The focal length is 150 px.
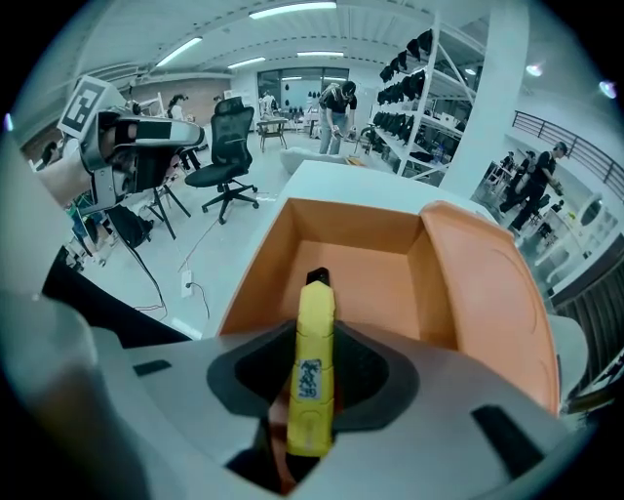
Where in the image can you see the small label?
[308,380]

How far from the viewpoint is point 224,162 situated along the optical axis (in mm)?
1255

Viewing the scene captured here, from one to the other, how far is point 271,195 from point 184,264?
1211 mm

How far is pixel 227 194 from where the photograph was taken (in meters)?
1.359

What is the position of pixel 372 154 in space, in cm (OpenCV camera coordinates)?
(116.6, -193.9, 258.5)

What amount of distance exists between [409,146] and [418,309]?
1.525 meters

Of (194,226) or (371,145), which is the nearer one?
(194,226)

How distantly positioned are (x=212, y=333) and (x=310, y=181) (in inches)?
11.30

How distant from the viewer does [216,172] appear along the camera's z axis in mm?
1060

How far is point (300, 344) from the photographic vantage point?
0.094 meters

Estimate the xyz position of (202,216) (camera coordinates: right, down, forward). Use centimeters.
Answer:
(-126.0, -37.4, 138.0)

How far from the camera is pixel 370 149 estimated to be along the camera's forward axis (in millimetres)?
2662

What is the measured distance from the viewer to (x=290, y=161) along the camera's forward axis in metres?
1.874

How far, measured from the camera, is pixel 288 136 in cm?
401.8

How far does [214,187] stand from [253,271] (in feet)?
7.704

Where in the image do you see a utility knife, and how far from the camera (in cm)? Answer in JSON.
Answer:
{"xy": [313, 321], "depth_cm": 10.2}

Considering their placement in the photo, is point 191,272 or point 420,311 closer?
point 420,311

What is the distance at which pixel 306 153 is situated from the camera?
173.0 centimetres

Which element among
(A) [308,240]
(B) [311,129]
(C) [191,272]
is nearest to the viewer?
(A) [308,240]
